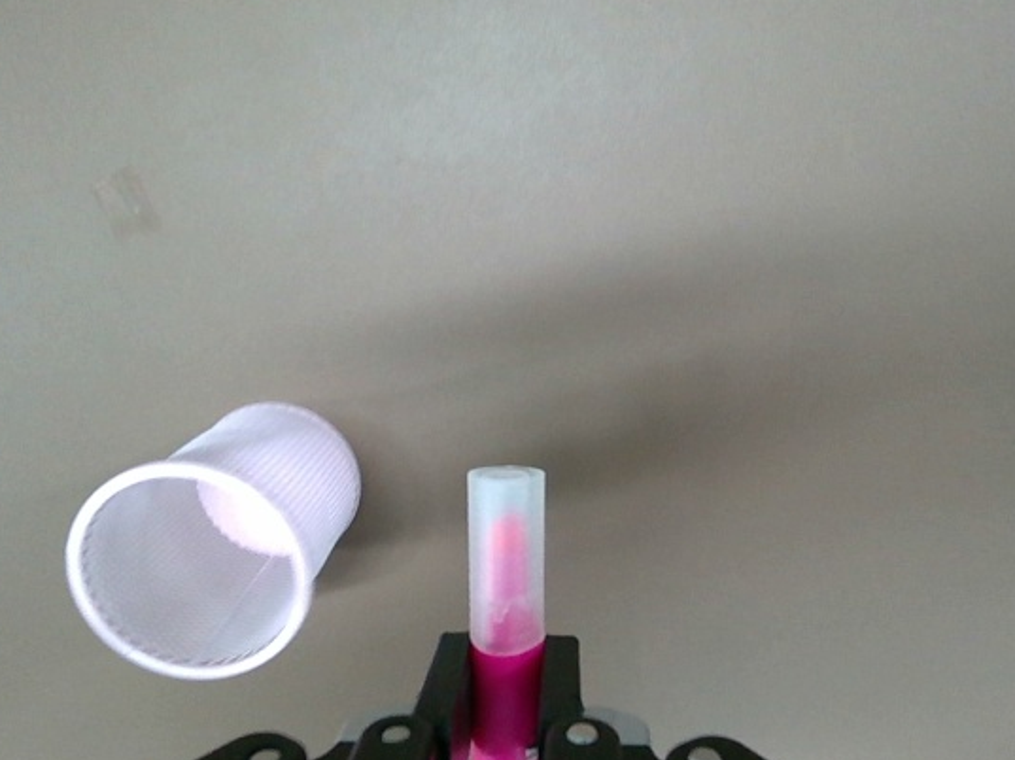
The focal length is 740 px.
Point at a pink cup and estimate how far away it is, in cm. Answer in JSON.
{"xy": [206, 545], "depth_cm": 35.5}
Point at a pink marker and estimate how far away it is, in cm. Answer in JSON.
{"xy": [507, 564], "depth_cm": 14.2}
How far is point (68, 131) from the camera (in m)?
0.319
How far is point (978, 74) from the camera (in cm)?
32.0
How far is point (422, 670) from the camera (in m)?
0.400
